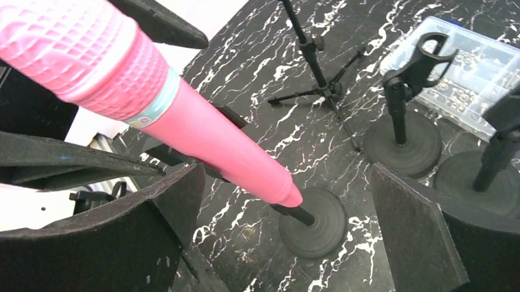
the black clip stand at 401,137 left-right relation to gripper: right
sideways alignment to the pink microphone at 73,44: 8 centimetres to the left
